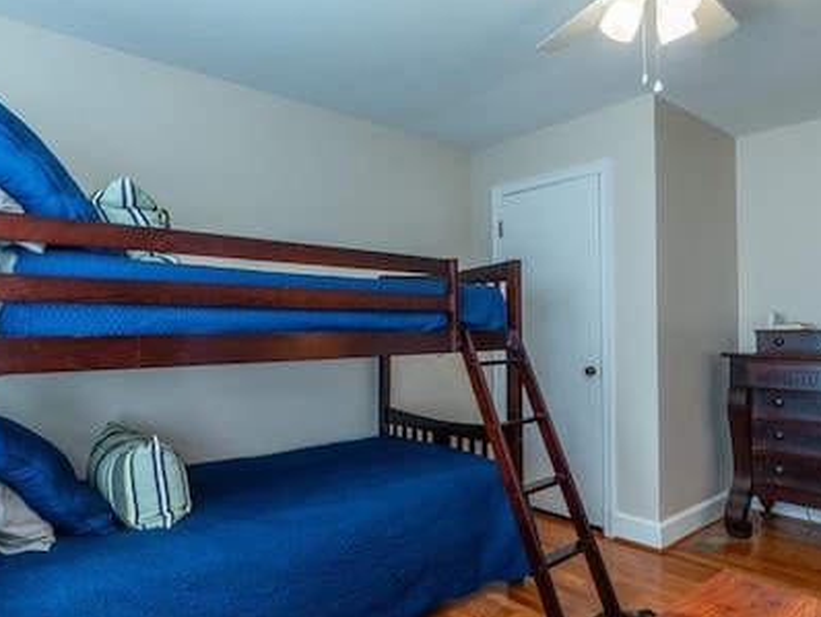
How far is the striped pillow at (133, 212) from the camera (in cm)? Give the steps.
Edges: (114, 179), (174, 263)
Physical span ≈ 33.7 cm
Apparent span = √((174 - 114)² + (263 - 179)²) = 103 px
Focal length ≈ 570 px
Distance from the camera = focal length × physical span / apparent span = 570 × 33.7 / 103 = 186.5 cm
